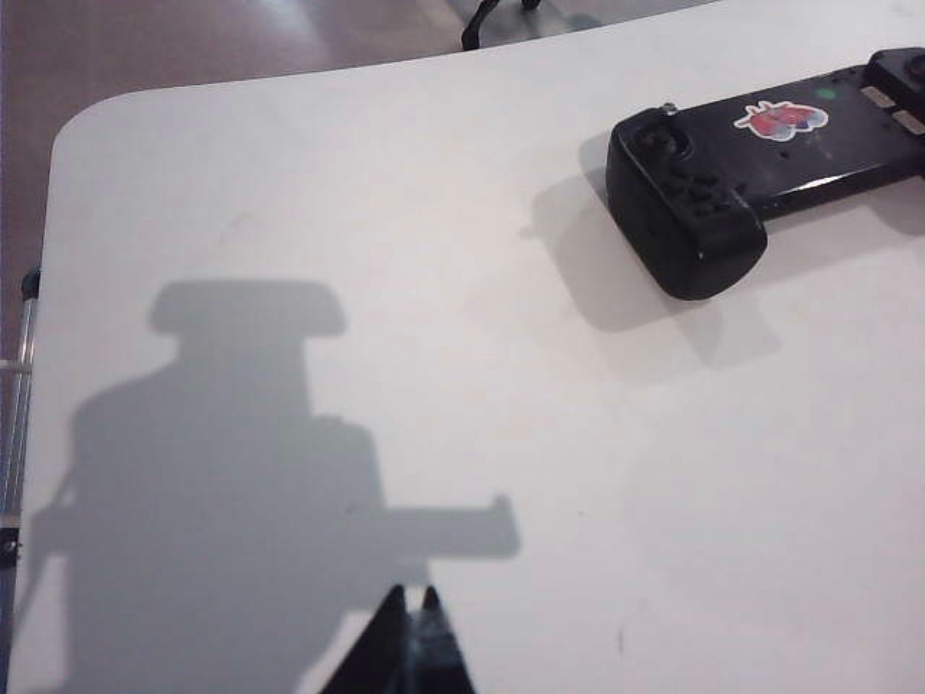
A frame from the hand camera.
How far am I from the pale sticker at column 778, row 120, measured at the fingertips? Close to 355 millimetres.
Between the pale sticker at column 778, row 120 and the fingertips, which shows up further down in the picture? In the picture, the fingertips appear further down.
